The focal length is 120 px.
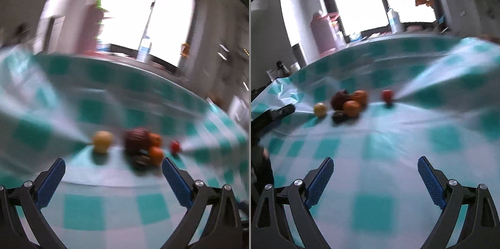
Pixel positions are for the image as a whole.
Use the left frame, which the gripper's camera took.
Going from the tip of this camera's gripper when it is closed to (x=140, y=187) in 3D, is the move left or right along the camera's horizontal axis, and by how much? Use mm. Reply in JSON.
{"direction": "right", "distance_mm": 43}

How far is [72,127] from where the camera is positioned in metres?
0.233

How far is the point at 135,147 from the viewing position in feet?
0.769

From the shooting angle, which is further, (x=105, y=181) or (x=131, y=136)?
(x=131, y=136)

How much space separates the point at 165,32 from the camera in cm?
82.6

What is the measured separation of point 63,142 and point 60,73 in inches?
7.20

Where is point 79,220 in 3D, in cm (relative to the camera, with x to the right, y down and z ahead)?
(-5.6, 12.9, 11.0)

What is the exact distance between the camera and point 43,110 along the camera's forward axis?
0.190 meters

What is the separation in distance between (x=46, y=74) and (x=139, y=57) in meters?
0.857

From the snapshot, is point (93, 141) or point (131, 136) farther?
point (131, 136)

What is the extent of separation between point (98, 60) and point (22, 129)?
26.0 centimetres

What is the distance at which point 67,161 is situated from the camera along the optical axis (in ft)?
0.608

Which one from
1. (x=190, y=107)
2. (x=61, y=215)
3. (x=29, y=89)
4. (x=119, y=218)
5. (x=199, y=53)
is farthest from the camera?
(x=199, y=53)

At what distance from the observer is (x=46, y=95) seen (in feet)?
0.709

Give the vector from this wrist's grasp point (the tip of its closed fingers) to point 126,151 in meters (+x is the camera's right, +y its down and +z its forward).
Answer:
(0.018, 0.021, 0.123)

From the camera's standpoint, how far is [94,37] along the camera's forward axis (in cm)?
40.3

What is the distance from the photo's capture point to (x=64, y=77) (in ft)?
0.832

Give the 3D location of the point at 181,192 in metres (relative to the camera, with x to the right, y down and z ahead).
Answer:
(0.044, 0.050, 0.070)

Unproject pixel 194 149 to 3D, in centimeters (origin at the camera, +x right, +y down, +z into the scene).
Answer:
(21.6, 7.4, 31.5)

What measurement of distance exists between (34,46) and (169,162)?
24.28 inches

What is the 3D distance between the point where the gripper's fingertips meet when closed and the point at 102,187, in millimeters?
79

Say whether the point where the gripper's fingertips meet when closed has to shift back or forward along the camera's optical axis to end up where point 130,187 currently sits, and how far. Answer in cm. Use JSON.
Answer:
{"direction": "forward", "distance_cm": 5.5}

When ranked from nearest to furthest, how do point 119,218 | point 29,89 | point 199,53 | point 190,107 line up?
point 119,218, point 29,89, point 190,107, point 199,53

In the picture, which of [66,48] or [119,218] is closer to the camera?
[119,218]

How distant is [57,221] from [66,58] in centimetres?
35.1

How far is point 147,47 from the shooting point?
808 millimetres

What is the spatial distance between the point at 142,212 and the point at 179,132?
0.906ft
